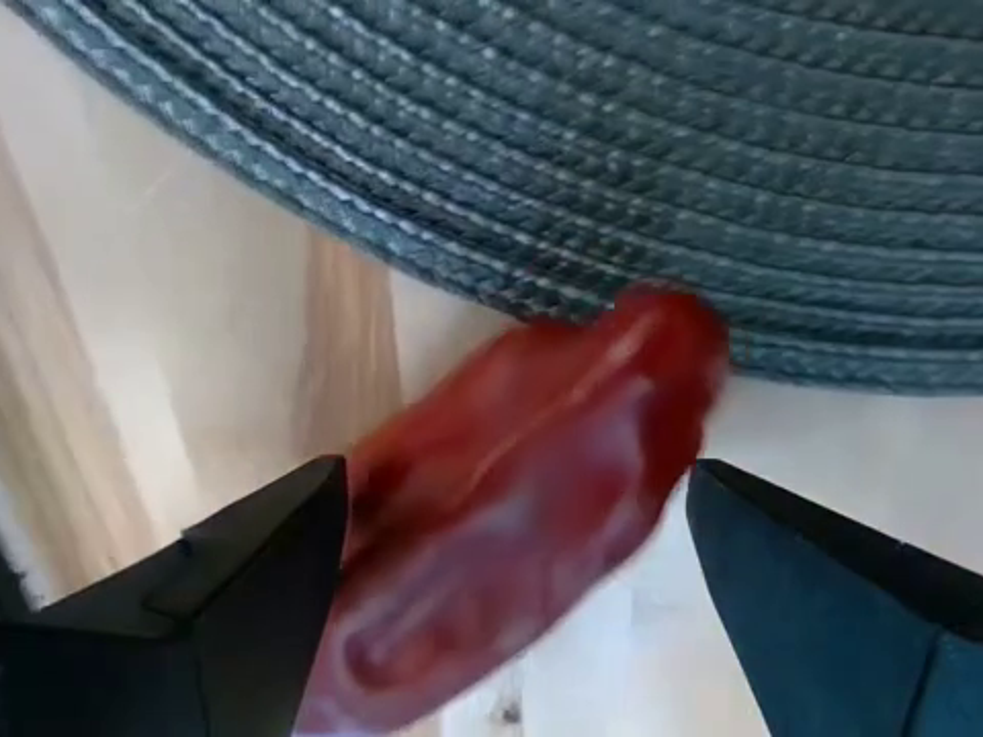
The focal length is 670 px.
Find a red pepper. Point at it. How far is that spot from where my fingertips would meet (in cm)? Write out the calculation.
Where the fingertips would meet: at (533, 490), depth ≈ 11.0 cm
Red pepper: at (515, 478), depth ≈ 9.7 cm
Forward = object depth - fingertip depth = 9.7 - 11.0 = -1.3 cm
Right of the fingertips ≈ -0.4 cm
Down from the fingertips ≈ -0.4 cm
Total distance = √(forward² + right² + down²) = √((-1.3)² + (-0.4)² + (-0.4)²) = 1.4 cm
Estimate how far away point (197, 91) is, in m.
0.10
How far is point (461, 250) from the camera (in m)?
0.10
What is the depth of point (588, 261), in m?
0.10
